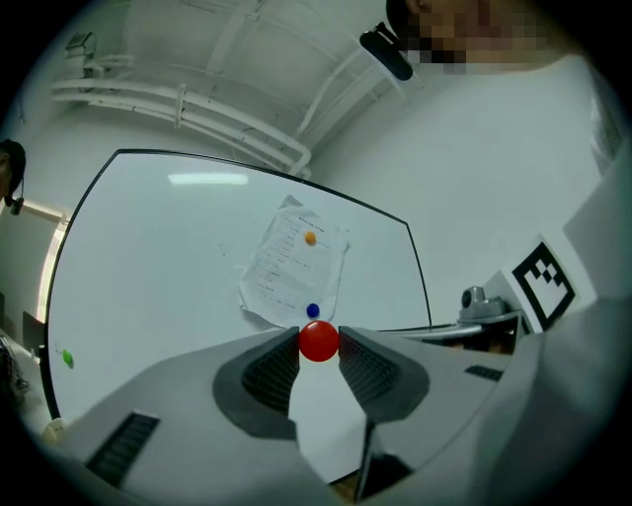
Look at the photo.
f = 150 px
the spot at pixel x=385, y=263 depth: 18.8 inches
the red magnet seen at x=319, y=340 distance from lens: 4.4 inches
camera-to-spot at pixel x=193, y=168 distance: 11.5 inches
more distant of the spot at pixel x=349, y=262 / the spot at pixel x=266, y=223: the spot at pixel x=349, y=262
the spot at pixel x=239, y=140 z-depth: 48.1 inches
